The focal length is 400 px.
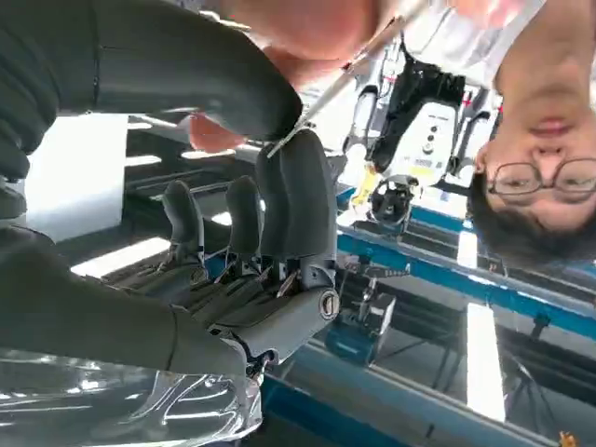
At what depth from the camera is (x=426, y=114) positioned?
1803 millimetres

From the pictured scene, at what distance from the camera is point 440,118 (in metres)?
1.822

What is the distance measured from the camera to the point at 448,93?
1.849 m

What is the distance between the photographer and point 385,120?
1937 mm

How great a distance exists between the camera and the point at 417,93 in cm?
184.0

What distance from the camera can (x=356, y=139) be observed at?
1.872 meters

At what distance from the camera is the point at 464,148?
2040 mm
